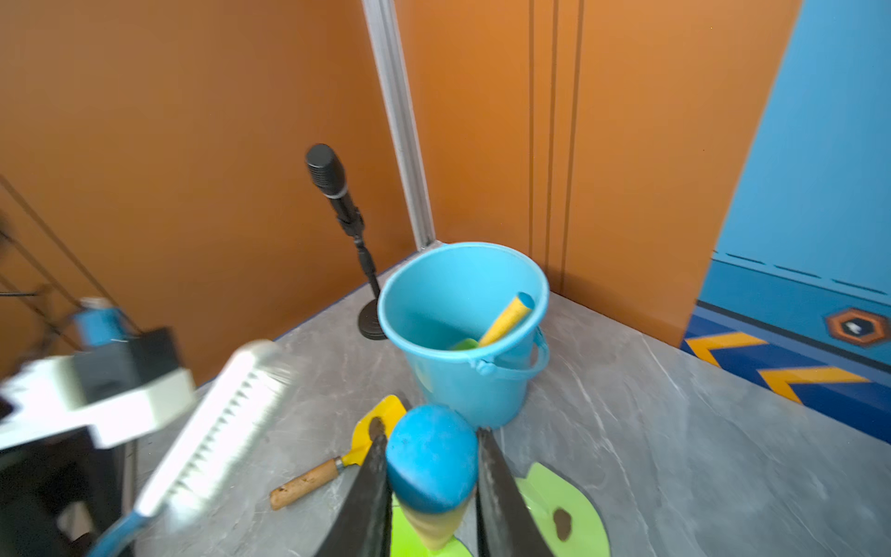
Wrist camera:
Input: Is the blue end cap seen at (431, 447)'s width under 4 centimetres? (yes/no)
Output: Yes.
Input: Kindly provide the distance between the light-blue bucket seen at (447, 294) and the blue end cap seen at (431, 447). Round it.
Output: ~41 centimetres.
